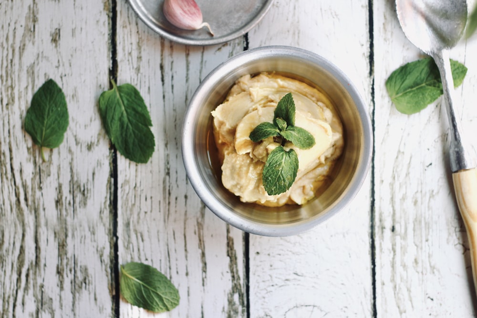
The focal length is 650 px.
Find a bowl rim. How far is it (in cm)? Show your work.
Pixel: (230, 212)
Edge pixels: (241, 230), (308, 51)
Size in the image = sqrt((308 - 241)^2 + (230 - 51)^2) = 191 px
Physical size ≈ 10.8 cm
Depth = focal length * physical size / size in the image = 650 * 10.8 / 191 = 36.8 cm
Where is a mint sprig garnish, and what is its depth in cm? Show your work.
Pixel: (280, 157)
Edge pixels: (277, 194), (288, 93)
Size in the image = sqrt((288 - 277)^2 + (194 - 93)^2) = 102 px
Physical size ≈ 5.5 cm
Depth = focal length * physical size / size in the image = 650 * 5.5 / 102 = 35.0 cm
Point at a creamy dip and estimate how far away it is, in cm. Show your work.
Pixel: (255, 155)
Edge pixels: (224, 101), (326, 175)
Size in the image = sqrt((326 - 224)^2 + (175 - 101)^2) = 126 px
Physical size ≈ 7.2 cm
Depth = focal length * physical size / size in the image = 650 * 7.2 / 126 = 37.1 cm
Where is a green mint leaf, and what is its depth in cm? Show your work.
Pixel: (128, 122)
Edge pixels: (111, 81), (144, 162)
Size in the image = sqrt((144 - 111)^2 + (162 - 81)^2) = 87 px
Physical size ≈ 5.6 cm
Depth = focal length * physical size / size in the image = 650 * 5.6 / 87 = 41.8 cm
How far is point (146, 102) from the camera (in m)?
0.420
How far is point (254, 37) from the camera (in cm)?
41.6
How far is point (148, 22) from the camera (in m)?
0.411
